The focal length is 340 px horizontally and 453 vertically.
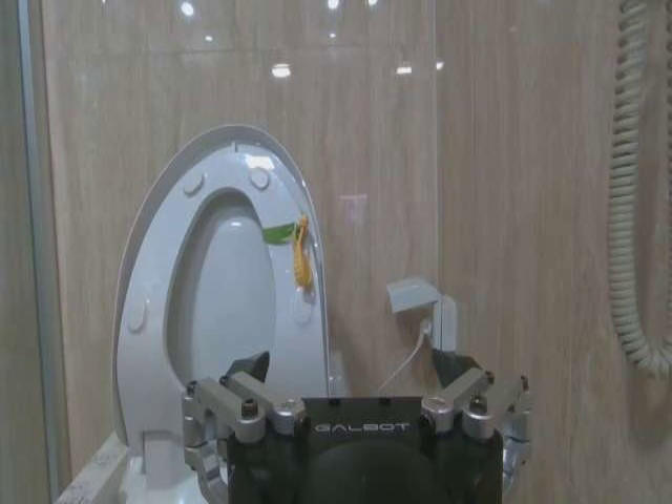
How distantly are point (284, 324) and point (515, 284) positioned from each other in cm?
38.7

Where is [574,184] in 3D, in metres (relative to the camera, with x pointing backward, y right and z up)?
(-0.404, 0.286, 0.066)

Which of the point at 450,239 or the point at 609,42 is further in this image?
the point at 450,239

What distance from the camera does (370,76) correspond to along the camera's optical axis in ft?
3.027

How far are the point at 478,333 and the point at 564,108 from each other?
0.368 m

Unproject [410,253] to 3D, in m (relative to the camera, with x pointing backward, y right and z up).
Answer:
(-0.957, 0.201, 0.007)

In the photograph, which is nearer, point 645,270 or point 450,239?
point 645,270

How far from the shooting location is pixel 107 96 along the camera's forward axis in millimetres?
929

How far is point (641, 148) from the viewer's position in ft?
0.943

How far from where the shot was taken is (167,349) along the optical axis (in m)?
0.603

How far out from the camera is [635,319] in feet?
0.925

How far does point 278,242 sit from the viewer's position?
61.8 centimetres

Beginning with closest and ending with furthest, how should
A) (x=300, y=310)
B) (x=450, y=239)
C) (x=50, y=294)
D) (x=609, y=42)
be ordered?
(x=609, y=42) → (x=300, y=310) → (x=450, y=239) → (x=50, y=294)

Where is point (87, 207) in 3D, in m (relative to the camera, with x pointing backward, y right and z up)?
(-0.948, -0.714, 0.105)

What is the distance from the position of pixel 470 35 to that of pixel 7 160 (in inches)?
46.18

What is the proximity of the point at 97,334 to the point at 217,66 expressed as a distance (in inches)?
26.36

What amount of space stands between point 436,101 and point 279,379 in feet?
2.272

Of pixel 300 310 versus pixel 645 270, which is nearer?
pixel 645 270

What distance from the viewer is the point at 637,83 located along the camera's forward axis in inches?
11.29

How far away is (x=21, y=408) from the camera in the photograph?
2.939 feet

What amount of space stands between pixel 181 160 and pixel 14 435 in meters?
0.773

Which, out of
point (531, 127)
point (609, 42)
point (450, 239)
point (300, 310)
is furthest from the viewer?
point (450, 239)

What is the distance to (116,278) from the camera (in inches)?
37.41
